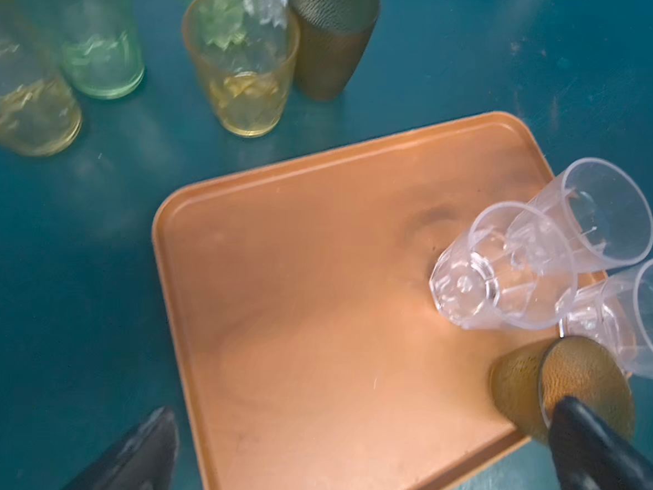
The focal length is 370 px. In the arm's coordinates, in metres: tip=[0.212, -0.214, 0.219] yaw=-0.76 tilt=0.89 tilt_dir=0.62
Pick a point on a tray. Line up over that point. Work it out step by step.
Tray: at (297, 298)
Where the gripper would land: (295, 392)
Gap right in the image ≈ -0.003 m
Gap up in the image ≈ 0.064 m
Image right, in the arm's axes = (cos(yaw), sin(yaw)) = (cos(-0.76), sin(-0.76)) = (0.725, -0.689)
Image up, in the arm's axes = (-sin(yaw), cos(yaw)) = (0.689, 0.725)
Move = gap right · image right + gap up · image up = -0.003 · (0.725, -0.689) + 0.064 · (0.689, 0.725) = (0.042, 0.048) m
New position = tip + move = (0.212, -0.214) + (0.042, 0.048) = (0.254, -0.166) m
Distance to move = √(0.042² + 0.048²) = 0.064 m
Lined up already (within 0.02 m)? 0.064 ≥ 0.02, so no
